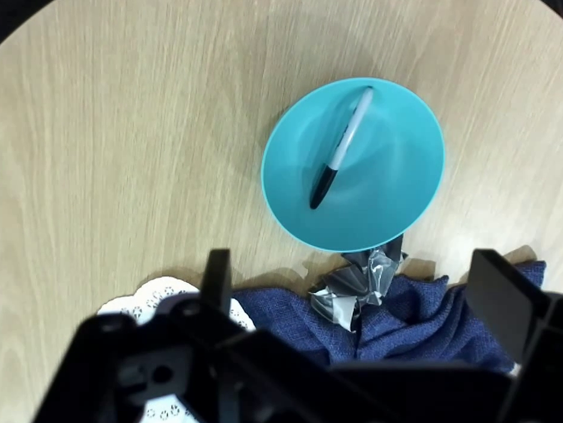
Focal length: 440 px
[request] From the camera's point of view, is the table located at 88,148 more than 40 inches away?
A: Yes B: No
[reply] B
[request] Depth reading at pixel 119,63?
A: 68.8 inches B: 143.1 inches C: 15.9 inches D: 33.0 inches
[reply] C
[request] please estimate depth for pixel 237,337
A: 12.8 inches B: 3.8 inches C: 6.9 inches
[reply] B
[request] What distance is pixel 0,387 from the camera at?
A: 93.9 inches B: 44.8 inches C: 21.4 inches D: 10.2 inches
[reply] C
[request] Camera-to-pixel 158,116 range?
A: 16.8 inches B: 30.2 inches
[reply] A
